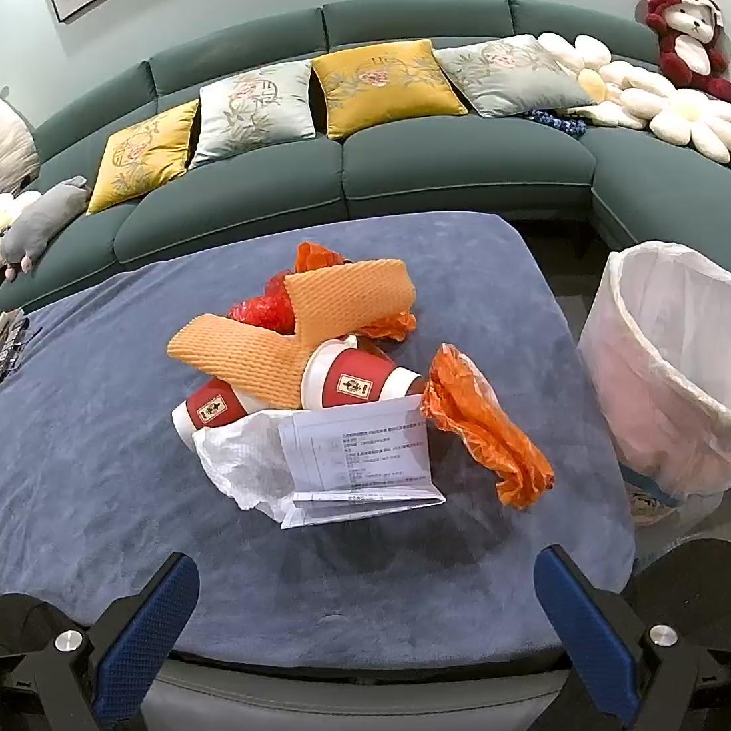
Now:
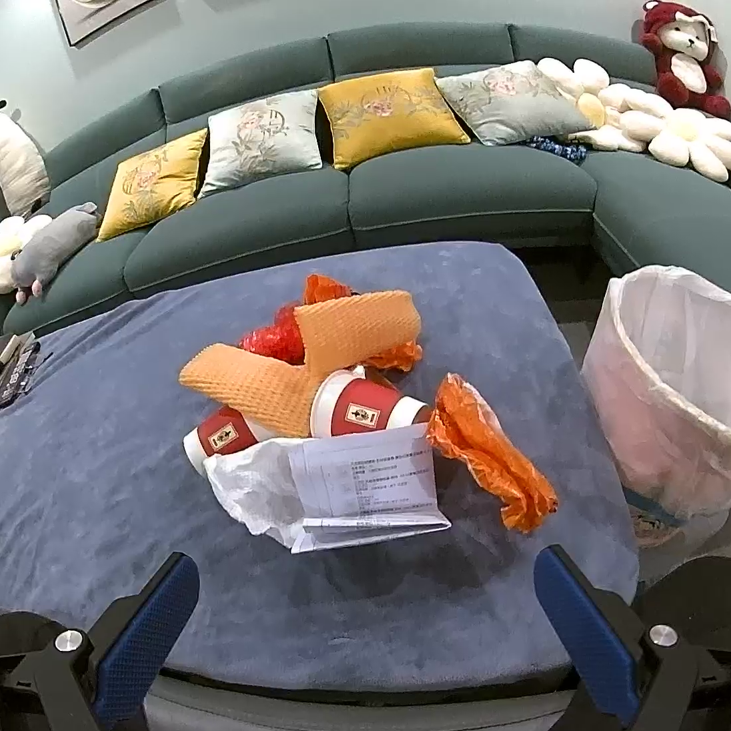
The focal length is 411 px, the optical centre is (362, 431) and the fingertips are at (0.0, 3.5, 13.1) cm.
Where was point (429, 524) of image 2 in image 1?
[422, 499]
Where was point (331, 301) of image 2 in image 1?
[323, 269]
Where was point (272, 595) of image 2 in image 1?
[262, 572]
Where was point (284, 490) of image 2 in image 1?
[274, 463]
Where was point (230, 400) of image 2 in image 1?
[219, 372]
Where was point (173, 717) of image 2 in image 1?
[164, 697]
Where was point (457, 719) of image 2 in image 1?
[450, 700]
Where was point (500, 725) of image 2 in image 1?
[492, 706]
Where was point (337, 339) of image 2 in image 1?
[328, 309]
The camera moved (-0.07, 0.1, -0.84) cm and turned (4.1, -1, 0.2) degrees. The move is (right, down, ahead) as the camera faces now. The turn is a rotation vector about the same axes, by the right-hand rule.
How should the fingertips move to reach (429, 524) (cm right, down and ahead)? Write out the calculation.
In image 1: (422, 499)
Lens distortion: small
Without the rotation = (422, 499) rotated by (-4.1, 1, -0.2) degrees = (431, 530)
Parallax in y = 530 − 524 = 6 px, too small to triangulate
Estimated depth ≈ 27.1 cm
Right of the camera ≈ 4.5 cm
Down from the camera ≈ 6.3 cm
From the fingertips = (right, down, depth) − fingertips = (4.5, 6.3, 27.1) − (0.0, 3.5, 13.1) = (4.5, 2.8, 14.0) cm
Would the fingertips close on that exact spot? no
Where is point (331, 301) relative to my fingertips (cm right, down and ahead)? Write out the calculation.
In image 1: (323, 269)
Lens distortion: small
Without the rotation = (323, 269) rotated by (-4.1, 1, -0.2) degrees = (331, 302)
Parallax in y = 302 − 301 = 1 px, too small to triangulate
Estimated depth ≈ 34.7 cm
Right of the camera ≈ -2.7 cm
Down from the camera ≈ -11.4 cm
From the fingertips = (right, down, depth) − fingertips = (-2.7, -11.4, 34.7) − (0.0, 3.5, 13.1) = (-2.7, -14.9, 21.6) cm
Would the fingertips close on that exact spot? no
